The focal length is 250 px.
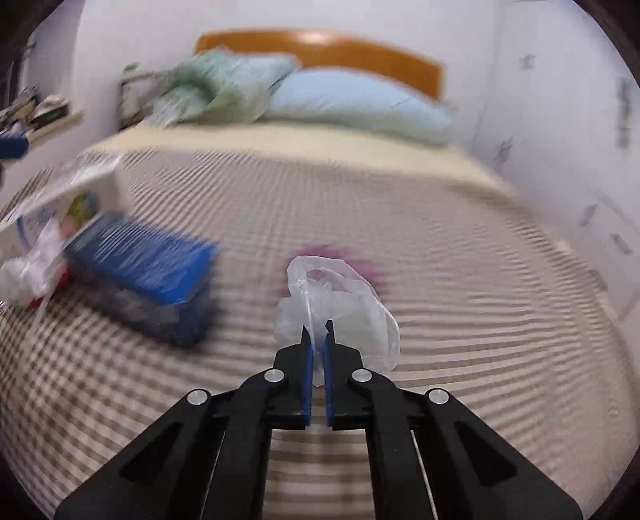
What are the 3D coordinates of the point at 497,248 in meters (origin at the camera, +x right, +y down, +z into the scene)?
(0.298, -0.029, 0.331)

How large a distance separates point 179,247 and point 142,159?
447 mm

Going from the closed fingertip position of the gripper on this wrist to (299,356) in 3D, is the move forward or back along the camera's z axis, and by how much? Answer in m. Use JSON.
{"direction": "back", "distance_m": 0.040}

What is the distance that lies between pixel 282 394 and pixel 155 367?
0.118 metres

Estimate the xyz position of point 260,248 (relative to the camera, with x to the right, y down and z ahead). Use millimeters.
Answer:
(-58, -17, 240)

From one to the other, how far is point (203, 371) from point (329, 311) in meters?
0.095

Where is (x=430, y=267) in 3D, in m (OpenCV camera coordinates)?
(0.127, 0.002, 0.260)

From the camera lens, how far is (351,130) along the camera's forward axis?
0.855m

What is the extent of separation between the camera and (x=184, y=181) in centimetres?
33.6

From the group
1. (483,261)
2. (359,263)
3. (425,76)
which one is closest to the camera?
(359,263)

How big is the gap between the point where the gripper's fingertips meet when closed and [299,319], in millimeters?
18

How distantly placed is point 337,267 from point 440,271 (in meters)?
0.168

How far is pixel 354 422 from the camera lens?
2.45 inches

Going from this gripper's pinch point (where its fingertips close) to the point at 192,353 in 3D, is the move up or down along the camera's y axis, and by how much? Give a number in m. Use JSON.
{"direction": "down", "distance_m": 0.024}

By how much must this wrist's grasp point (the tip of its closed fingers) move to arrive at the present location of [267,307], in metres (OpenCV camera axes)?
(-0.041, -0.004, 0.058)

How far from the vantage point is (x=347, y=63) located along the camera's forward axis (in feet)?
3.726

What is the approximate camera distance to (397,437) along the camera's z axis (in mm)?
49

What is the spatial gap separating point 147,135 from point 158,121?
138mm

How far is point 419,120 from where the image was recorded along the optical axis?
830 millimetres

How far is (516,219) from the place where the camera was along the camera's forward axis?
450 mm

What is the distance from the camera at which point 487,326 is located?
0.663 ft

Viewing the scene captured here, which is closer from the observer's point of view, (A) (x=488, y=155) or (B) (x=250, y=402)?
(B) (x=250, y=402)

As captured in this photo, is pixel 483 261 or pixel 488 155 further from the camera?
pixel 488 155

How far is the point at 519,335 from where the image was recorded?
19.6 cm

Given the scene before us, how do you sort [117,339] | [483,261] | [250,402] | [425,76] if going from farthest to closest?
[425,76]
[483,261]
[117,339]
[250,402]

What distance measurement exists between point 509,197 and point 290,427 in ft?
2.265
